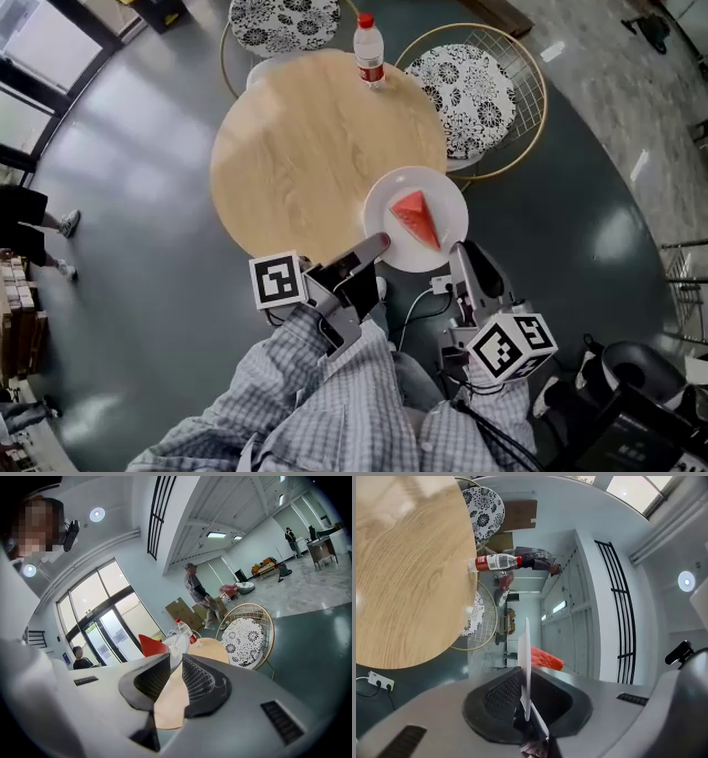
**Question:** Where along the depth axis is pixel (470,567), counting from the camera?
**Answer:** 1.1 feet

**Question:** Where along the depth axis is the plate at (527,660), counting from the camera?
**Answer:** 0.3 feet

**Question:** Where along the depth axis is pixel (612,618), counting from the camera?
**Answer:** 5.4 feet

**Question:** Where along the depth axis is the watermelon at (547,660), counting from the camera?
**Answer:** 0.4 feet

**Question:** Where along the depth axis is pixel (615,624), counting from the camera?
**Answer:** 5.3 feet

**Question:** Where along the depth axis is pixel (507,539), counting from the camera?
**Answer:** 7.2 feet

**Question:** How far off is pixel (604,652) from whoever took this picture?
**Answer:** 4.9 feet

